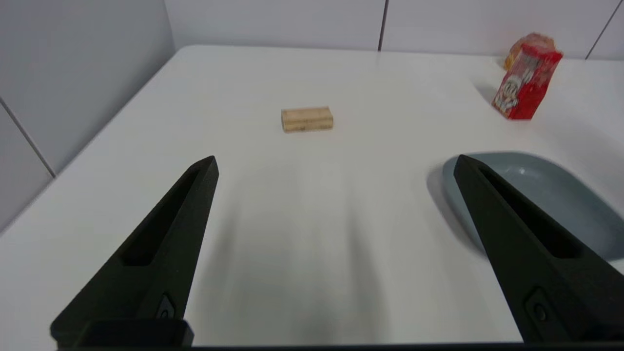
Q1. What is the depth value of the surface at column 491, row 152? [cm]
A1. 32.4 centimetres or so.

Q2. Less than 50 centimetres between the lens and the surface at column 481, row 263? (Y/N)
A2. Y.

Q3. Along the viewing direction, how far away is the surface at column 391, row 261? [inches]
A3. Roughly 9.8 inches from the viewpoint.

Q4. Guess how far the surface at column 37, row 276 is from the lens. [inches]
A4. I'd say 9.1 inches.

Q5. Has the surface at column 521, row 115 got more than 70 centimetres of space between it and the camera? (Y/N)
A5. N.

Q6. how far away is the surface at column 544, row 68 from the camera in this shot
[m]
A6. 0.374 metres.

